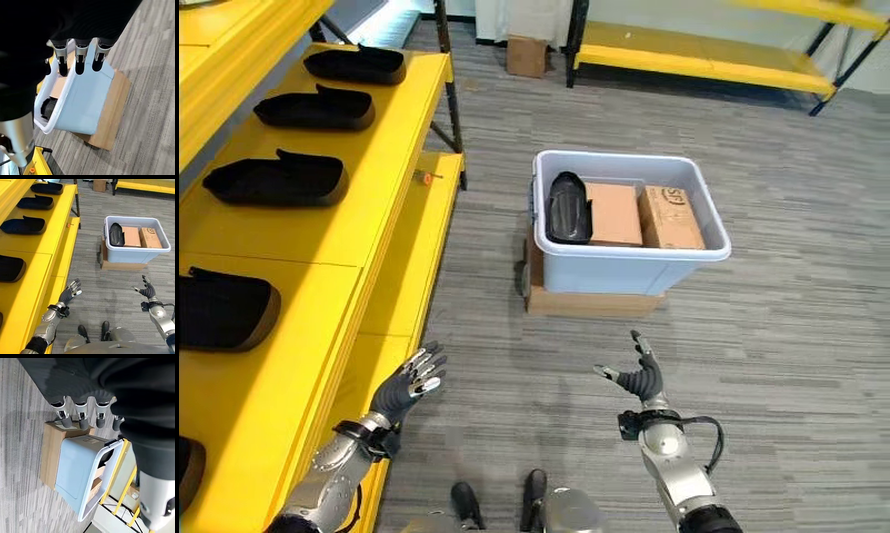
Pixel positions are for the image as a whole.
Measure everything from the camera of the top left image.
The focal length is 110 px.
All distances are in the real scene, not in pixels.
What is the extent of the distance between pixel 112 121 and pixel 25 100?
23.44 inches

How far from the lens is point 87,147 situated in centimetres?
74.1

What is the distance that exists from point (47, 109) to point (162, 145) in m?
0.545

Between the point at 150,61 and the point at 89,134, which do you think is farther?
the point at 150,61

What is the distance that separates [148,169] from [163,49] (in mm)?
587

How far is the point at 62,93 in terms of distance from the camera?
385 millimetres

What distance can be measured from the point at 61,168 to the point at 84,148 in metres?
0.289

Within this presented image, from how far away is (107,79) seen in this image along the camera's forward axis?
0.578m

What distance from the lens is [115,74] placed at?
2.059 feet

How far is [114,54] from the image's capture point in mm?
949

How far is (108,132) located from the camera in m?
0.582

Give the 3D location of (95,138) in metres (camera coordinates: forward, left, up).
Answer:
(0.525, -0.037, -0.234)

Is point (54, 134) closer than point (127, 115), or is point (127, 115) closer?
point (127, 115)

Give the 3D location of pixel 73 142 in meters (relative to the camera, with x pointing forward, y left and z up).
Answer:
(0.857, 0.104, -0.420)

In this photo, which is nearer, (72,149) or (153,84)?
(153,84)

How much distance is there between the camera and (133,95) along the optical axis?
25.98 inches

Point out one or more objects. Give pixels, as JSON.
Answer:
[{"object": "box", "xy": [85, 102]}]

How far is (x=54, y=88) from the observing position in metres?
0.688
